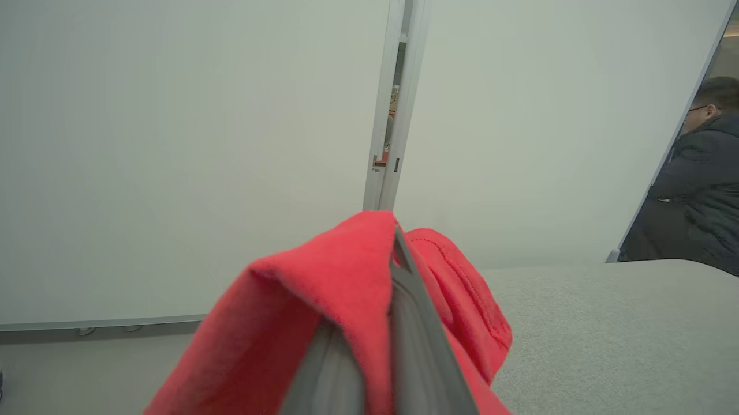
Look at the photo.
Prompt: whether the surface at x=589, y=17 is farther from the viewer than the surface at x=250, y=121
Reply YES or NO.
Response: YES

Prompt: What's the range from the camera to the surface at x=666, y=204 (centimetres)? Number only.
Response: 107.2

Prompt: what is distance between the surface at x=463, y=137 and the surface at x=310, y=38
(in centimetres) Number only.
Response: 41.3

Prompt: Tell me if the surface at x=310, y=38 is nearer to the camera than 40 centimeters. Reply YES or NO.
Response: NO

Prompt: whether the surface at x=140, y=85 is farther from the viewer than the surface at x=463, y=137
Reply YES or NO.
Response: NO

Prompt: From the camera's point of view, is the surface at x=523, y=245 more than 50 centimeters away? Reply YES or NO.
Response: YES

